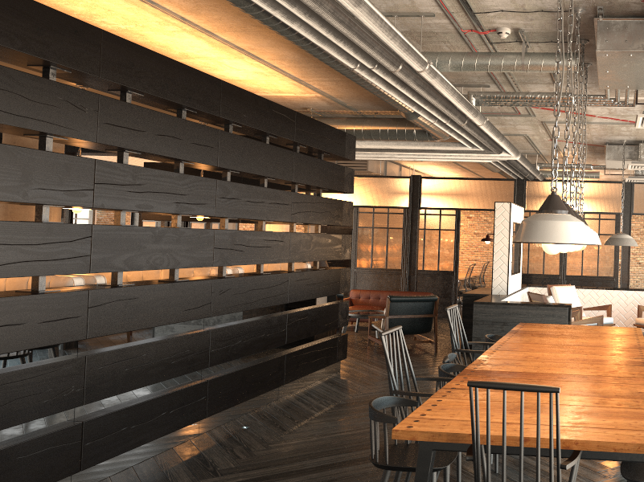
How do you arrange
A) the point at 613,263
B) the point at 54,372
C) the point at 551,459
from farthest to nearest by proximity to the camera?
the point at 613,263 > the point at 54,372 > the point at 551,459

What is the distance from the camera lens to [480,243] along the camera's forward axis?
16.9m

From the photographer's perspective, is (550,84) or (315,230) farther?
(315,230)

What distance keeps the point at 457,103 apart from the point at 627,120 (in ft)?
10.3

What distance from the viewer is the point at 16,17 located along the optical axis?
13.4 ft

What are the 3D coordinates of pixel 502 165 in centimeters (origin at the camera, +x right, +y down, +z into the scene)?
(270, -119, 1022)

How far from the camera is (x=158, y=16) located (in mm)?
5448

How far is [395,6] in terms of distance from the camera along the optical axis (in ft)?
14.8

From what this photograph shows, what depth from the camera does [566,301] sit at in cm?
986

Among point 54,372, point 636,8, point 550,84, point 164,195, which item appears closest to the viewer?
point 636,8

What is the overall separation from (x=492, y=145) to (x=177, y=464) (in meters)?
4.78

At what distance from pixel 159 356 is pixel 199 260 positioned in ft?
2.48

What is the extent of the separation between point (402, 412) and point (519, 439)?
1.43 meters

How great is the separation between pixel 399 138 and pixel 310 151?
1.24m

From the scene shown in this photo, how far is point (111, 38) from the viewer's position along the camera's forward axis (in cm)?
468

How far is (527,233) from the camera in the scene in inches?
110

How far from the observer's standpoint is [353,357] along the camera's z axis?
9029 mm

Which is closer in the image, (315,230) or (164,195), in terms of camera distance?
(164,195)

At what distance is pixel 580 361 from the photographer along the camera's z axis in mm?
4114

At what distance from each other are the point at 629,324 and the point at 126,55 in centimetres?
862

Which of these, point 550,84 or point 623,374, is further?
point 550,84

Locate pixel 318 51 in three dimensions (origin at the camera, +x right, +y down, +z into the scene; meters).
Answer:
(-0.02, -1.28, 4.74)

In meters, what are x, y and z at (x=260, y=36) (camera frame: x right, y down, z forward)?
(-0.45, -1.60, 5.66)
